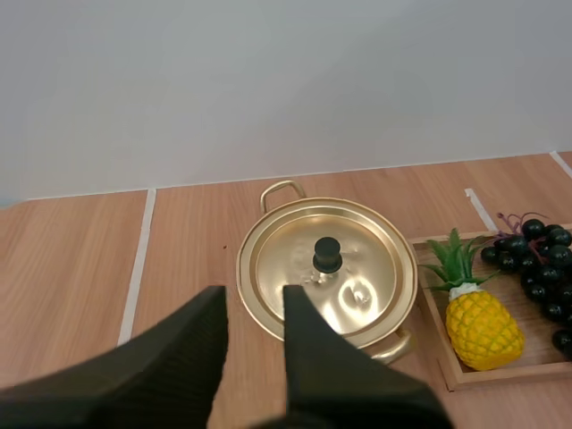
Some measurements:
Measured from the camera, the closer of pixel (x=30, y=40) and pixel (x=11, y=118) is pixel (x=30, y=40).
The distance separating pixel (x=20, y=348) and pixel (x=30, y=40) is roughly 307 mm.
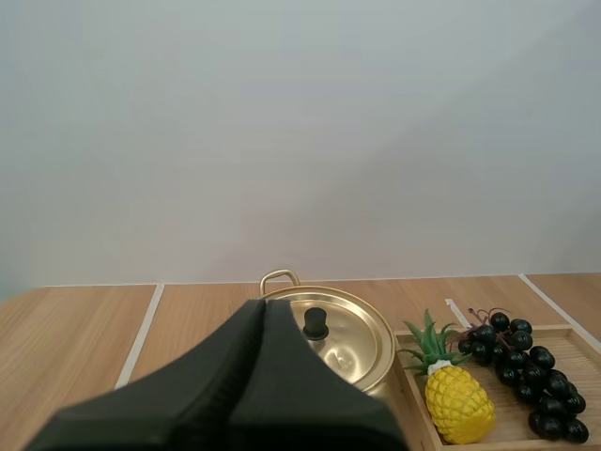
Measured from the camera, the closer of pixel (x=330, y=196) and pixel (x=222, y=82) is pixel (x=222, y=82).
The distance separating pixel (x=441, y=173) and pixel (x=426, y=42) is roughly 180 mm.
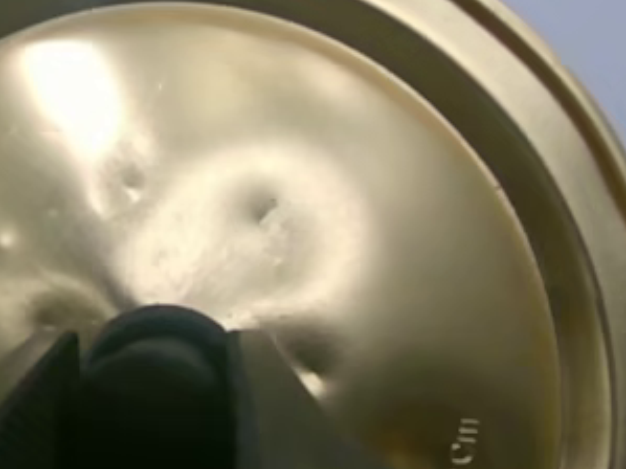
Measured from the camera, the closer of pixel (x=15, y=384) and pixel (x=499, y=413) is pixel (x=15, y=384).
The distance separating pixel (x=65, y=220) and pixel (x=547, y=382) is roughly 86 mm.
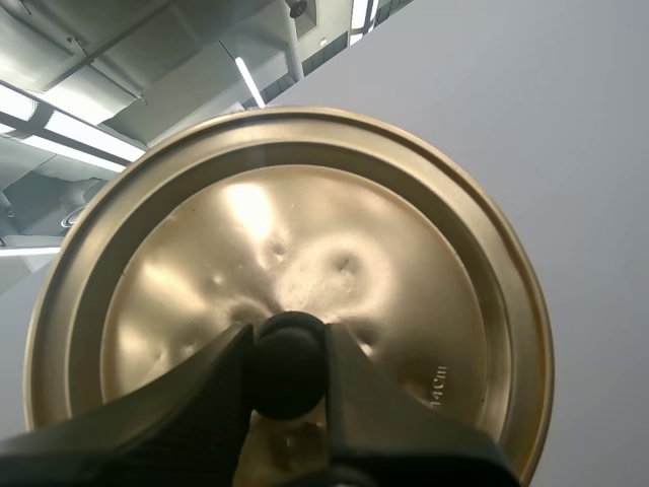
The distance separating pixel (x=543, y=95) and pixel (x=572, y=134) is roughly 38 mm.
